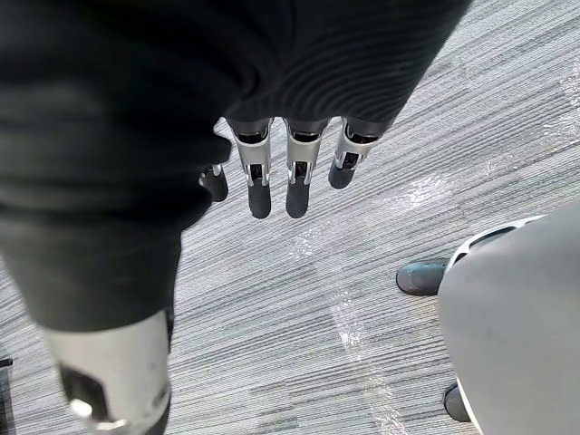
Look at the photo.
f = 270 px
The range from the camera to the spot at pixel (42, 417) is 91 cm.
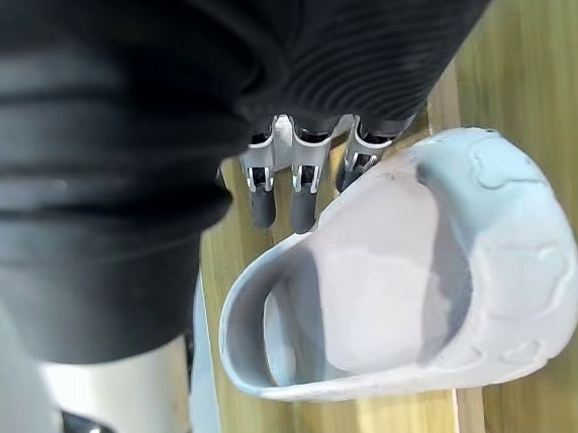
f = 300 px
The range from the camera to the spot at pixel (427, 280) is 15 cm.
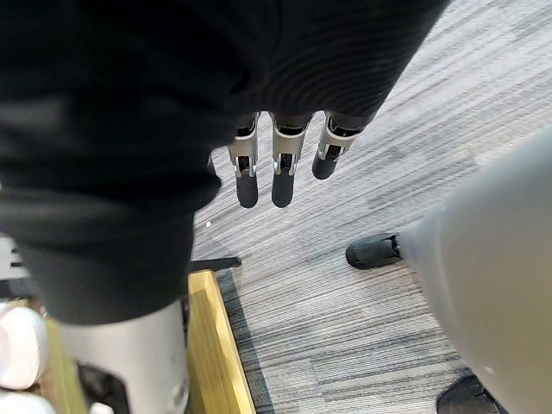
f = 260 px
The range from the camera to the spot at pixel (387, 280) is 53 cm.
